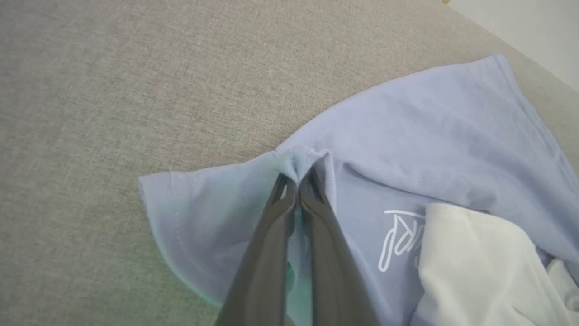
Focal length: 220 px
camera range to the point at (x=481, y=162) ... 182mm.
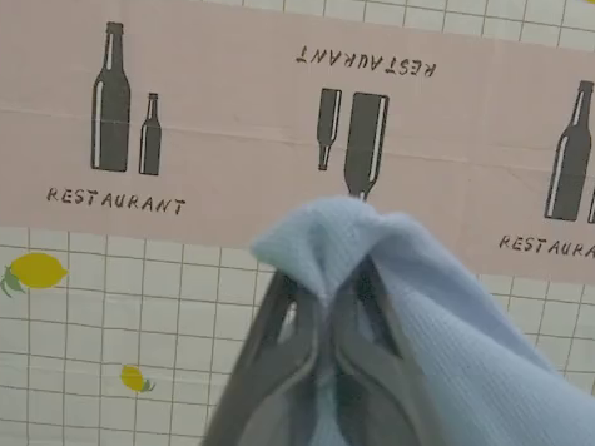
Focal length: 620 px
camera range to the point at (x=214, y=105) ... 770mm.
